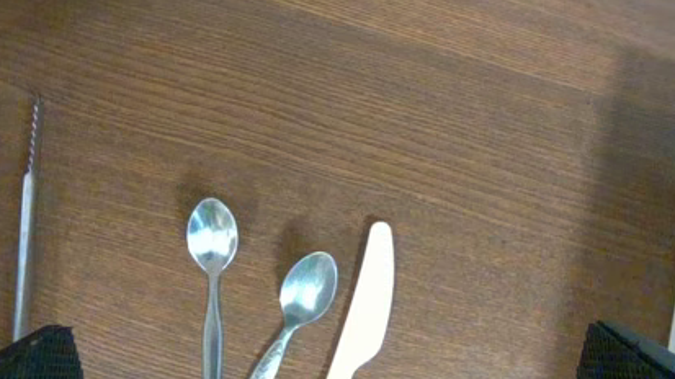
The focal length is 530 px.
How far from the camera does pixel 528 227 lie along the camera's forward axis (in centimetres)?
32.6

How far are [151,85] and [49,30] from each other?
0.074 m

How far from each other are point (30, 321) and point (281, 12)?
233 millimetres

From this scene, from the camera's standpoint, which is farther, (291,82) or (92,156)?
(291,82)

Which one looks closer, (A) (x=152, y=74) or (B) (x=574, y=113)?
(A) (x=152, y=74)

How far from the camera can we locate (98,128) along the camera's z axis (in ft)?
1.019

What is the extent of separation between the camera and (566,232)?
1.076 feet

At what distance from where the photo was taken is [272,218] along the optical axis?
31.0cm

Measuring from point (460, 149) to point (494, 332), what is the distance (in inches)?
4.36

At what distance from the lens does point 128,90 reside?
31.8cm

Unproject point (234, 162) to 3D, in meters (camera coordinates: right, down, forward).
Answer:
(-0.061, -0.016, 0.315)

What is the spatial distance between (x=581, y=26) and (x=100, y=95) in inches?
12.65

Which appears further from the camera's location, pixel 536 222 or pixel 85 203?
pixel 536 222

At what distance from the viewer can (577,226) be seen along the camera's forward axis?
33.0 centimetres

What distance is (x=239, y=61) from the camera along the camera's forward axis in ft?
1.083

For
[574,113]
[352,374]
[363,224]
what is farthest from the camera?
[574,113]

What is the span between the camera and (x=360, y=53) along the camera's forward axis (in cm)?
34.1

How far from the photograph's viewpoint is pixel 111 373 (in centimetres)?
28.2

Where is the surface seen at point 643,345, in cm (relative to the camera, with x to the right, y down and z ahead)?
(4.6, 2.4, 8.1)

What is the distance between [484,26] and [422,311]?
0.633 feet

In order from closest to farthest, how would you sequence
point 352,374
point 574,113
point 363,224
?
point 352,374
point 363,224
point 574,113

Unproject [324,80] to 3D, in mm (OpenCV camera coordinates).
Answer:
(-8, -69, 334)

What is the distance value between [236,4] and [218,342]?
209mm
